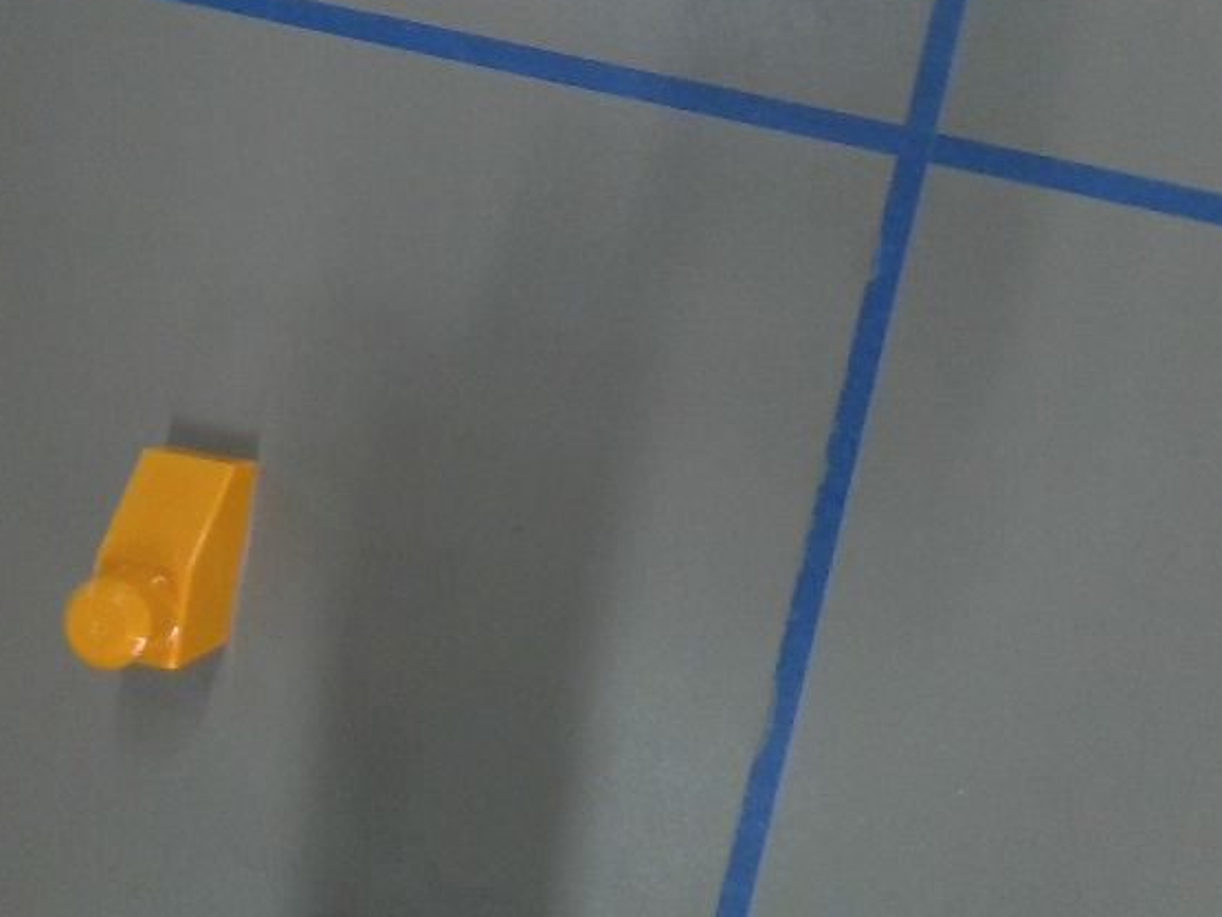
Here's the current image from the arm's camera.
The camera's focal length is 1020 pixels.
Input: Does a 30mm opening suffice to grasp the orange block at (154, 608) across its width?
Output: no
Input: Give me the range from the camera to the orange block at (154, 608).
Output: The depth is 30.4cm.
